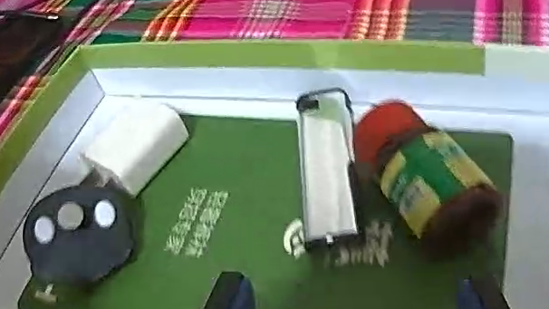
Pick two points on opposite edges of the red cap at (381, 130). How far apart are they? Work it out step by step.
Actual size ≈ 2.6 cm
Opposite edges: (354, 151), (411, 107)
Size in pixels = √((411 - 354)² + (151 - 107)²) = 72 px
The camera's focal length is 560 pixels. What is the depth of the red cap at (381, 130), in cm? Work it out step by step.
Distance from the camera = focal length × actual size / size in pixels = 560 × 2.6 / 72 = 20.2 cm
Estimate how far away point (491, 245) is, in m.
0.188
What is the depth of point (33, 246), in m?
0.192
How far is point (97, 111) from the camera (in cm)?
27.4
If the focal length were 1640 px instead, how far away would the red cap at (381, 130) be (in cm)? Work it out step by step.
Distance from the camera = focal length × actual size / size in pixels = 1640 × 2.6 / 72 = 59.2 cm
